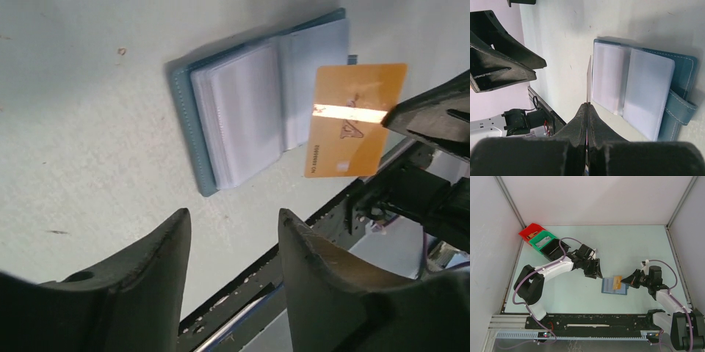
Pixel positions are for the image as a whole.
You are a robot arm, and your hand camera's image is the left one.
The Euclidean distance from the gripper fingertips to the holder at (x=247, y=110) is 0.098 meters.
